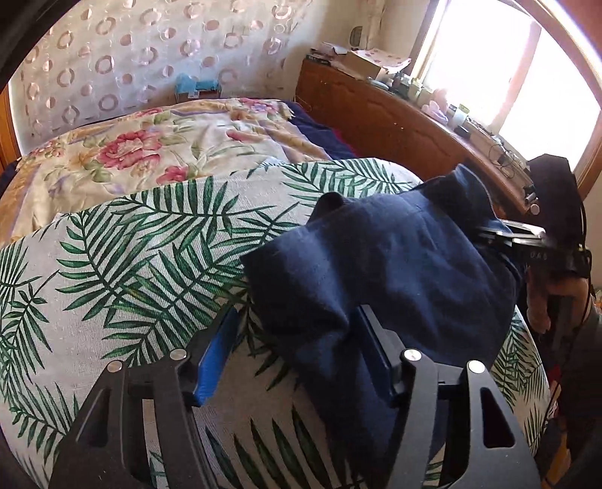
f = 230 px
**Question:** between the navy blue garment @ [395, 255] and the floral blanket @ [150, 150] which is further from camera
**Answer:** floral blanket

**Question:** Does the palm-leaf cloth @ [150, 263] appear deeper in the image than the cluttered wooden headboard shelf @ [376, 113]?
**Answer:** no

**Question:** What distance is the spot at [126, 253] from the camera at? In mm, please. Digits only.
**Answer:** 123

